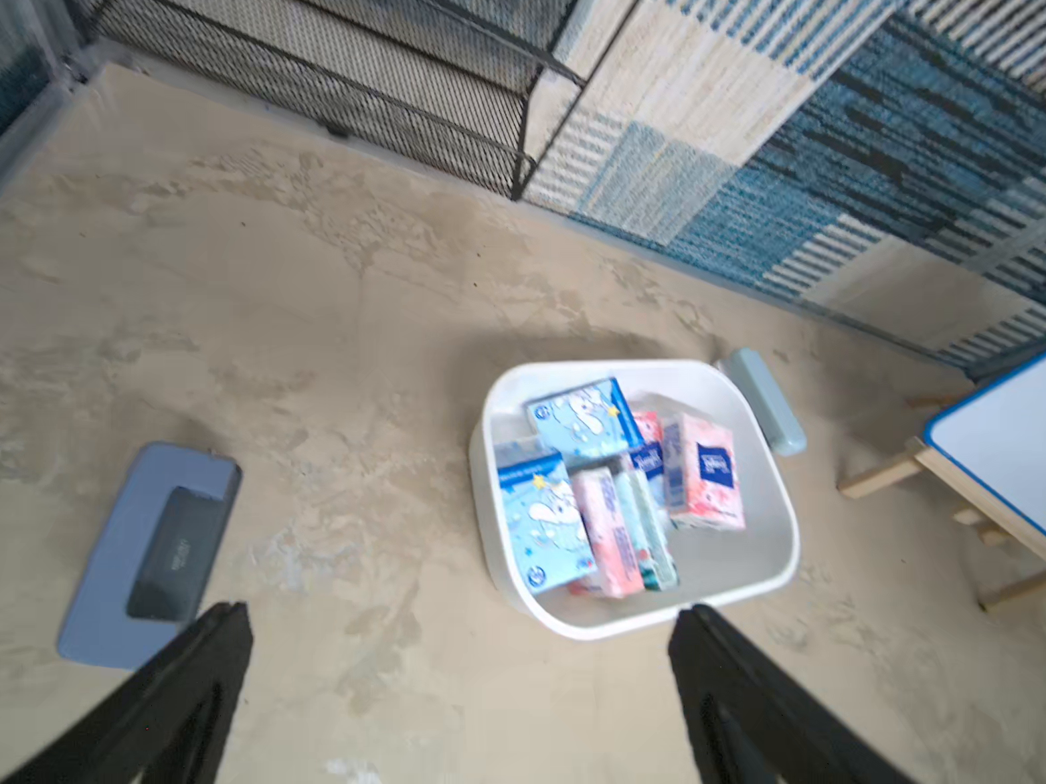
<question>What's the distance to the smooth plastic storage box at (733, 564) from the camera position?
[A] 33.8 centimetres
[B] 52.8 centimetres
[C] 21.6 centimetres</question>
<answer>A</answer>
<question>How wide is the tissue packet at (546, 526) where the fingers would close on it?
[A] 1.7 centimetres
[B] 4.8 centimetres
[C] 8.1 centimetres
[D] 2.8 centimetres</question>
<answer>B</answer>
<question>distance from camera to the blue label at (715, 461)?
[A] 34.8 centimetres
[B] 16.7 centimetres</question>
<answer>A</answer>
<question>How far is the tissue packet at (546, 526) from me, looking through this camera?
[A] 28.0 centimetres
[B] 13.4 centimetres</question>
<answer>A</answer>
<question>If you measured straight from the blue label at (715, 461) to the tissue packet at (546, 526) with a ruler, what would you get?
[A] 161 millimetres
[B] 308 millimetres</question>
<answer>A</answer>
